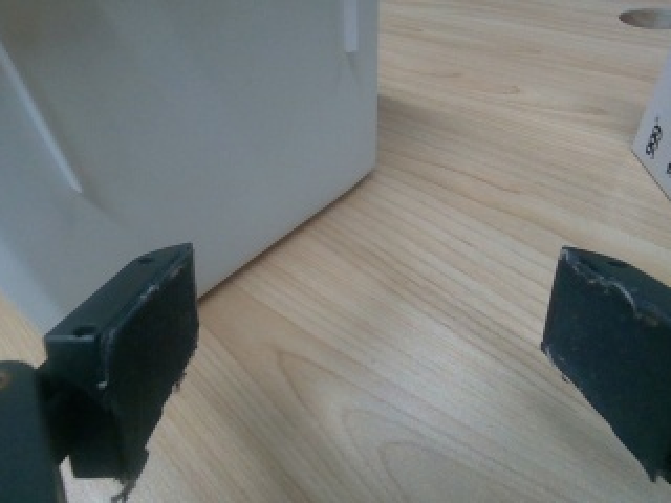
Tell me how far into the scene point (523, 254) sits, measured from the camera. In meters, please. 0.179 meters.
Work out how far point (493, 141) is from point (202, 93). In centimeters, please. 16.5 centimeters.
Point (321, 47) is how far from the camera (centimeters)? 15.5 centimeters.
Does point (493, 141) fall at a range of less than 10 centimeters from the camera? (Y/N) N.
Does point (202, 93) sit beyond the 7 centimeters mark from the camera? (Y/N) Y.
